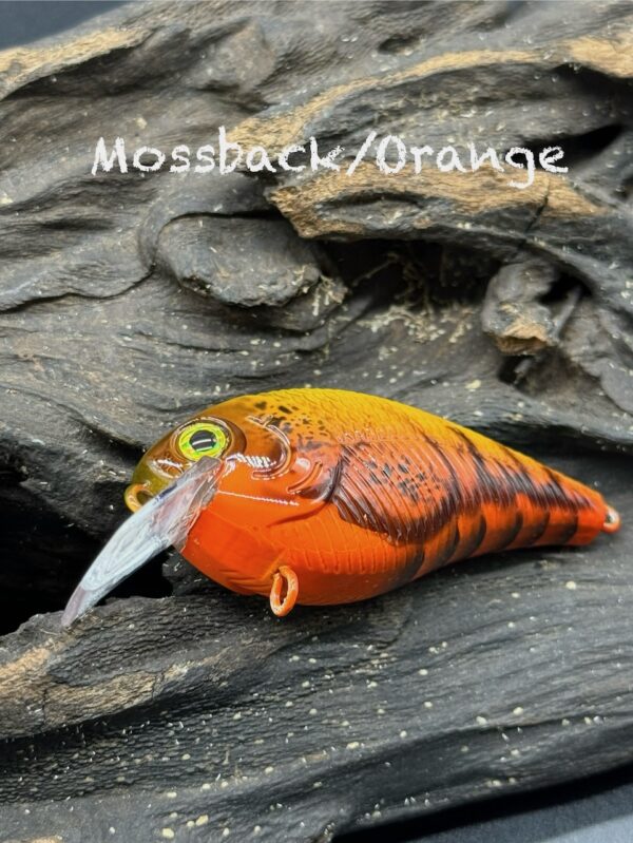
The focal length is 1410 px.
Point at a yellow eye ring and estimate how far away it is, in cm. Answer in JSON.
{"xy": [203, 441], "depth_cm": 18.2}
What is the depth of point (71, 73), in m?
0.219
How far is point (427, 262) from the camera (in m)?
0.224
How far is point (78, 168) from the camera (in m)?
0.219
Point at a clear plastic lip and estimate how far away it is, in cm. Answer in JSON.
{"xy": [148, 535], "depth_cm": 17.2}
